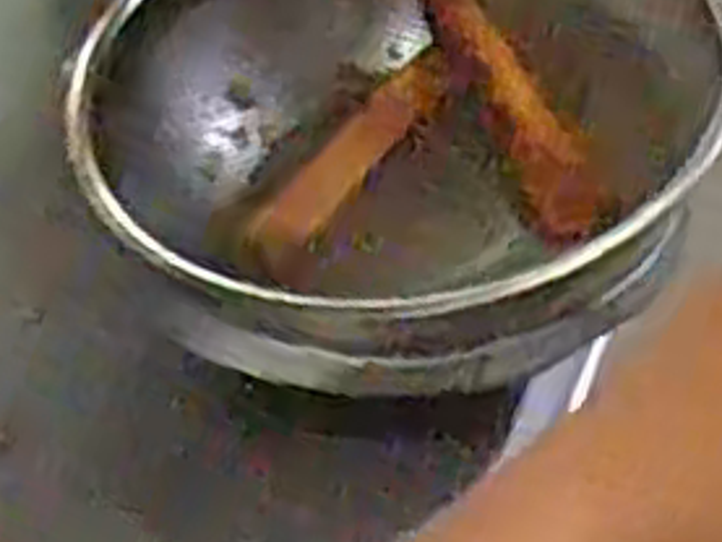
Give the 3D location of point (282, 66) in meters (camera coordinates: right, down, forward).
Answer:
(-0.038, -0.098, 0.725)

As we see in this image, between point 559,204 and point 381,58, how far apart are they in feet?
0.37

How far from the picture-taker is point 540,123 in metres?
0.70

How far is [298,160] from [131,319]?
0.473ft

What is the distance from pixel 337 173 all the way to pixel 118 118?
0.10 m

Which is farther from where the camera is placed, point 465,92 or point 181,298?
point 465,92

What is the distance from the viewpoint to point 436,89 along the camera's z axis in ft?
2.30

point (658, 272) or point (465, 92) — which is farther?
point (465, 92)

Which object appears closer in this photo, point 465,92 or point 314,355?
point 314,355

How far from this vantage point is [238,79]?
72.1cm

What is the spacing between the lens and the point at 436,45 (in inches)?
27.93

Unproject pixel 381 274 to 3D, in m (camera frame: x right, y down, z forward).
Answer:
(0.009, 0.002, 0.695)

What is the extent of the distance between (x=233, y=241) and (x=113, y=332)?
0.381ft

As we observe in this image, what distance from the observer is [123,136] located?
697 millimetres

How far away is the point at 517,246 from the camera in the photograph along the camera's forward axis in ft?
2.26

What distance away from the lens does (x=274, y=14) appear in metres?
0.72

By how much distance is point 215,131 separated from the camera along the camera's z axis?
713 mm

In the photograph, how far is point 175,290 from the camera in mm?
591

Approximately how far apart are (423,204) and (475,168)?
0.03 m

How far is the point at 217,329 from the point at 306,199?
139mm

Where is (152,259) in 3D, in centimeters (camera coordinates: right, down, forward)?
(-8.0, -0.5, 58.2)
